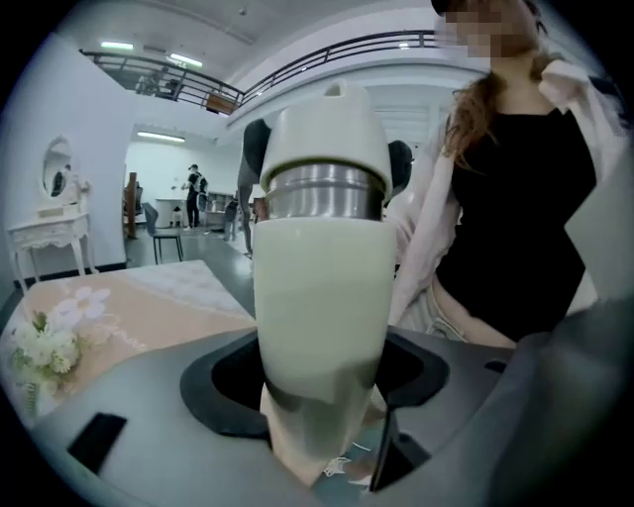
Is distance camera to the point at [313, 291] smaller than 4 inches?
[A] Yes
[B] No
[A] Yes
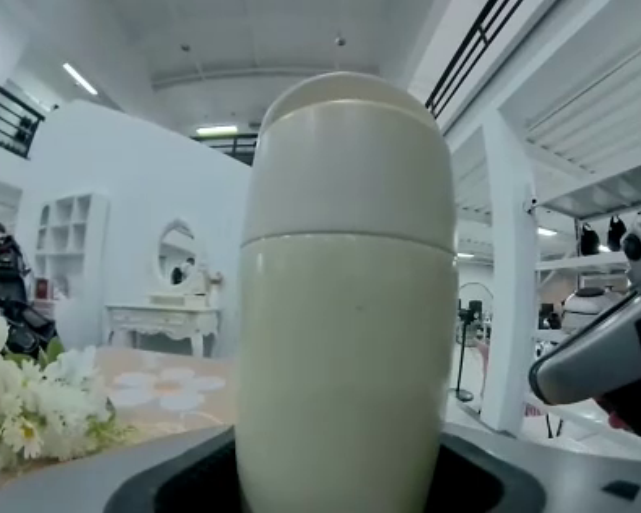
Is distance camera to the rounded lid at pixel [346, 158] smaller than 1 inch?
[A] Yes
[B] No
[B] No
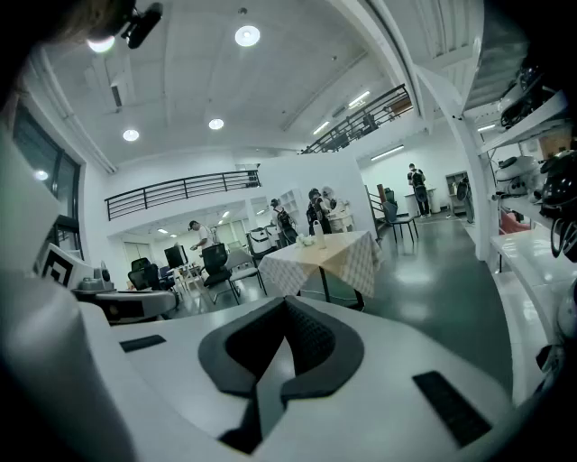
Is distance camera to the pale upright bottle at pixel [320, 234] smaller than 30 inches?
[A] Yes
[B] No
[B] No
